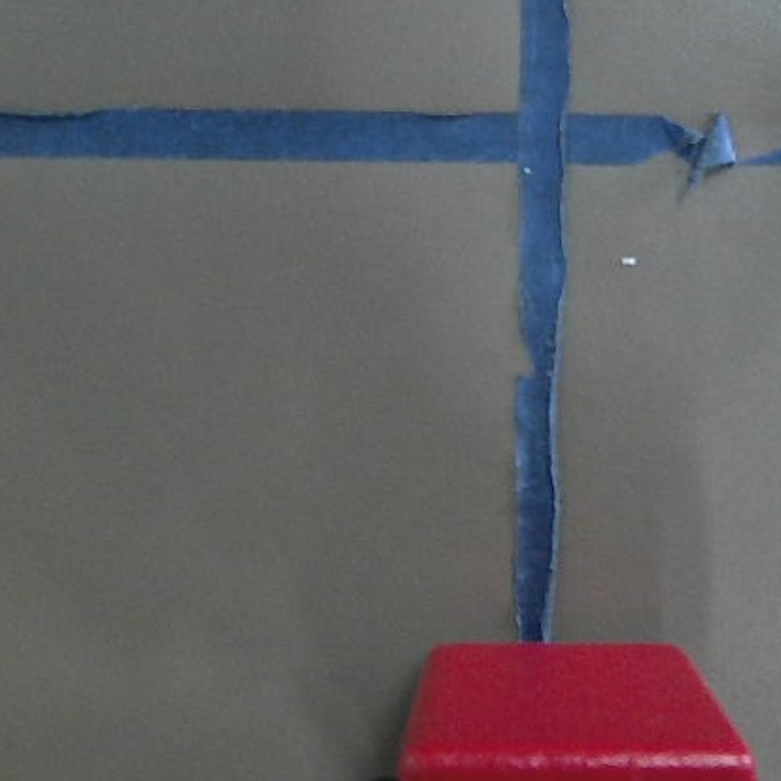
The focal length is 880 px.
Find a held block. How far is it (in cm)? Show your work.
Location: (575, 715)
Opposite edges: (409, 721), (730, 721)
Size in the image = 730 - 409 = 321 px
Physical size ≈ 5.0 cm
Depth = focal length · physical size / size in the image = 880 · 5.0 / 321 = 13.7 cm
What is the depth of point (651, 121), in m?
0.177
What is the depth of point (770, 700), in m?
0.178
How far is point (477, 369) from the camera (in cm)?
17.8
